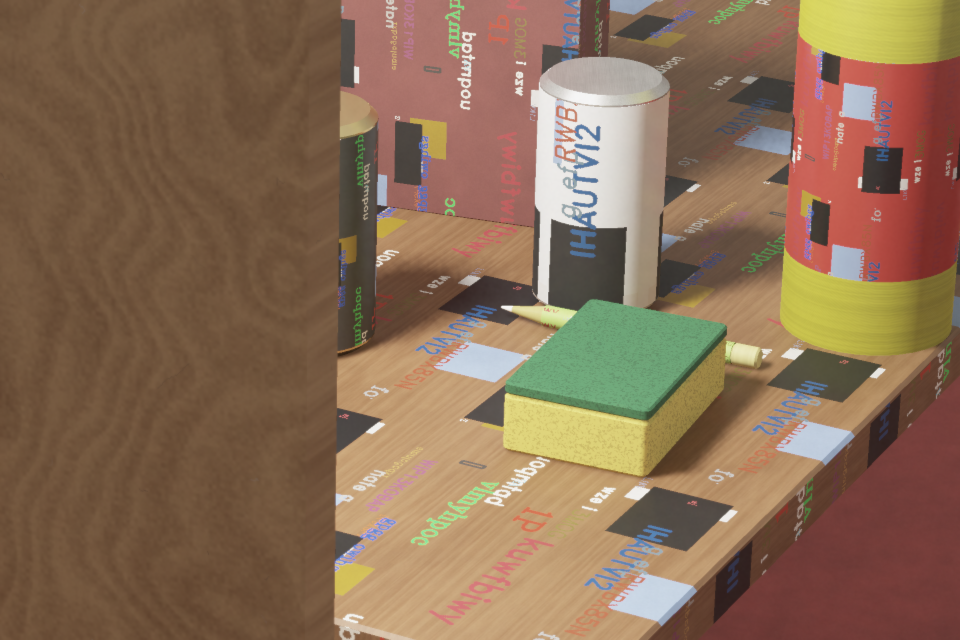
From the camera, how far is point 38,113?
3.819 ft

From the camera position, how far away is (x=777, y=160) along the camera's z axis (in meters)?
2.030

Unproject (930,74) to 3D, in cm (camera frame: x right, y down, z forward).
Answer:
(21.9, -11.9, 172.4)

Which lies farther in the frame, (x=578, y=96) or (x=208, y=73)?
(x=578, y=96)

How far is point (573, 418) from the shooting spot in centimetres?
164.4

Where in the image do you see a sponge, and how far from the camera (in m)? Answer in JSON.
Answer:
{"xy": [615, 387], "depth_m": 1.650}

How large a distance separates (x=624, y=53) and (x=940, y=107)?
0.483 meters

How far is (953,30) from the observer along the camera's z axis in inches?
67.77

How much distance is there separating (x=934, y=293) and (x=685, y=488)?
0.216m

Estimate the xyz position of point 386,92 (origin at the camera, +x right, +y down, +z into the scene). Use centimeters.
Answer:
(-5.1, -12.3, 192.1)

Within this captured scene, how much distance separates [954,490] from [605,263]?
134.5 centimetres

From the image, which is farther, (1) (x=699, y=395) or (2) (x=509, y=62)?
(2) (x=509, y=62)

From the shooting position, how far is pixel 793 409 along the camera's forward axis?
171.8 centimetres

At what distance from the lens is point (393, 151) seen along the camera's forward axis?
193.3cm

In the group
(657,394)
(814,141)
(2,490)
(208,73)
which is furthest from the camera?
(814,141)

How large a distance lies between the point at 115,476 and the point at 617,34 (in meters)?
1.072

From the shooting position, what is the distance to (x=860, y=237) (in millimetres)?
1756

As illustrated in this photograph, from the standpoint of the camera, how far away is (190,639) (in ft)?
3.976
